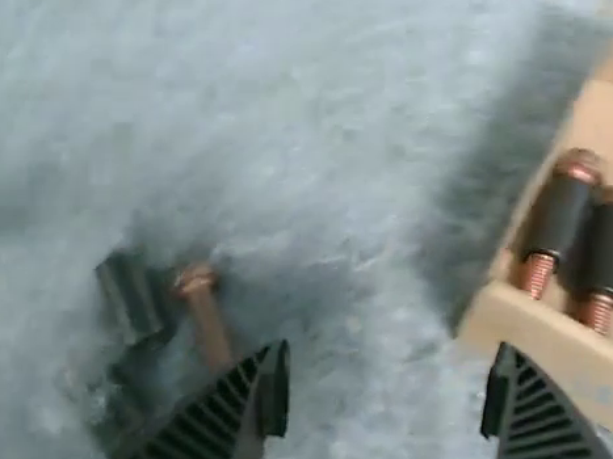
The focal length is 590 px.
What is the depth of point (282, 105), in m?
0.26
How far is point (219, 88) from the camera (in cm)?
26.5
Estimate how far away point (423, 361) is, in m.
0.21
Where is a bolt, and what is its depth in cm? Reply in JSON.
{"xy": [194, 283], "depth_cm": 21.1}
